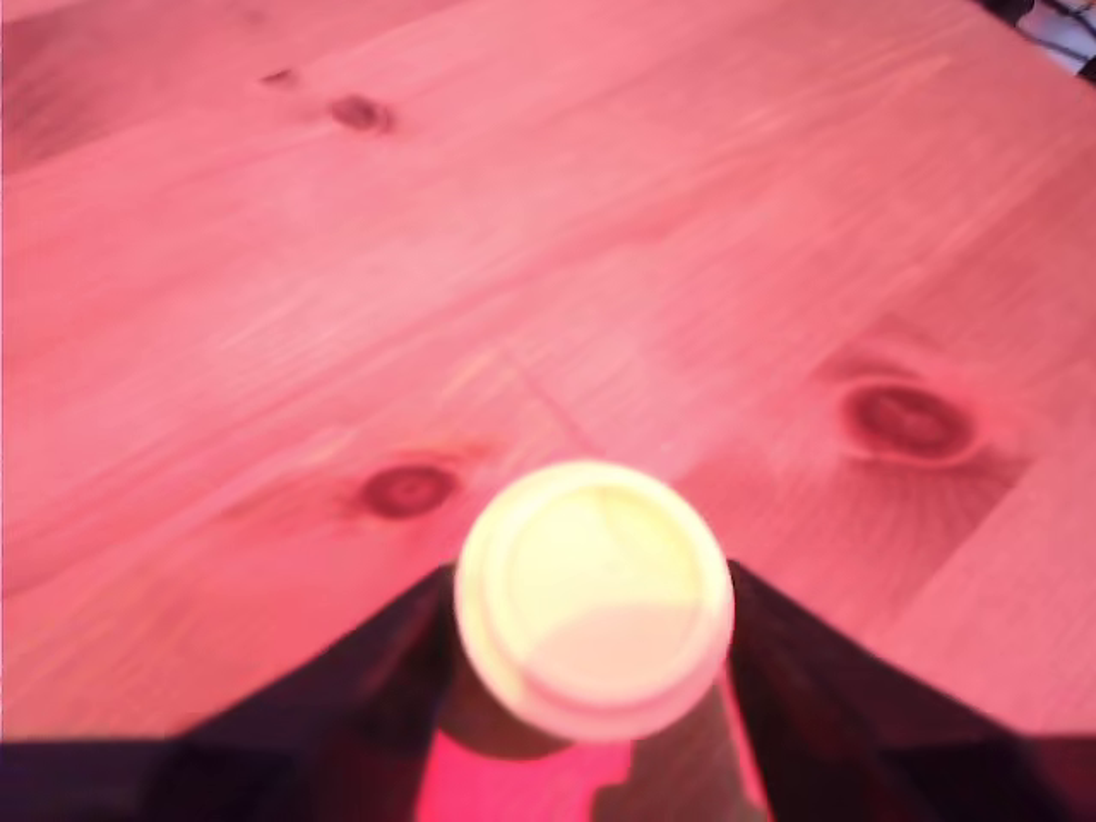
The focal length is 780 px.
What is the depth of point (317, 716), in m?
0.085
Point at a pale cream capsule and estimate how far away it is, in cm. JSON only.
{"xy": [595, 603], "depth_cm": 9.5}
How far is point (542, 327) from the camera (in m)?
0.164
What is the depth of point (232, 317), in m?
0.153
